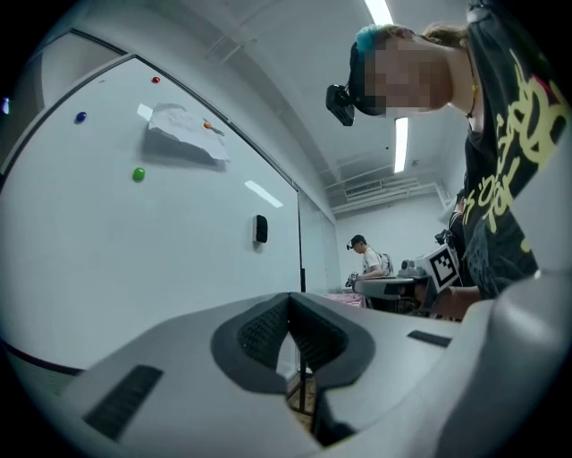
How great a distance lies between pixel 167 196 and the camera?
0.901ft

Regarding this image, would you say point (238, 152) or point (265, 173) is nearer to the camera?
point (238, 152)

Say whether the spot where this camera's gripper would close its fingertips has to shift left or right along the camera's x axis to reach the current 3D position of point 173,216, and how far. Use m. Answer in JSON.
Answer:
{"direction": "left", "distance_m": 0.295}

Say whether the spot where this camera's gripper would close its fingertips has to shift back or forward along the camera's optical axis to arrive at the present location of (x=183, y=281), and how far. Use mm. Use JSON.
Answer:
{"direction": "forward", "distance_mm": 157}

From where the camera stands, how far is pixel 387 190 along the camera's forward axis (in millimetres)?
3612

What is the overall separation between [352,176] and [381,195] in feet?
3.632

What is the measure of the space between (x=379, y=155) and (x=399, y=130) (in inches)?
44.79

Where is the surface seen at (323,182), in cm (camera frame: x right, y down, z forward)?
(117.7, -145.4, 414.6)

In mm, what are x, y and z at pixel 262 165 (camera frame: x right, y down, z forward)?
(-142, -356, 714)

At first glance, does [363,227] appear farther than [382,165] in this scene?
Yes

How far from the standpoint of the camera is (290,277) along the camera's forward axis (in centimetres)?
67.3

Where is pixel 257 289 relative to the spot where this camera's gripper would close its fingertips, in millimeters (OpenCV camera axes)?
(-117, 174, 358)

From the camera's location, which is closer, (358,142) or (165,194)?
(165,194)

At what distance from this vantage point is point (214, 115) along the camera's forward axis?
45.8 cm

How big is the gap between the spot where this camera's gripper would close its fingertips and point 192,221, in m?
0.351

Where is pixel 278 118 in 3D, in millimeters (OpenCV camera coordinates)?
(-186, -2258, 2330)

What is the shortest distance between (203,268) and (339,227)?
15.048 ft

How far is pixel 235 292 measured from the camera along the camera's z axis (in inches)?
15.17

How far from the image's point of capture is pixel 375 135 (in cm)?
249.4

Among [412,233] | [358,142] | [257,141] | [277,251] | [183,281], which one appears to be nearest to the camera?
[183,281]

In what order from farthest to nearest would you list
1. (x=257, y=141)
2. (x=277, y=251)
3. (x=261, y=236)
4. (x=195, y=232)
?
(x=257, y=141) → (x=277, y=251) → (x=261, y=236) → (x=195, y=232)

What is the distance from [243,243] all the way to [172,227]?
0.238m

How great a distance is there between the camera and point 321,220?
3476 millimetres

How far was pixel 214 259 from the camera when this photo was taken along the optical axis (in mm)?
355

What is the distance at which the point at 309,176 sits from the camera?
3.426 meters

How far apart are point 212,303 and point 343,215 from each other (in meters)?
4.753

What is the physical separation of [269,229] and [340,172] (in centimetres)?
387.2
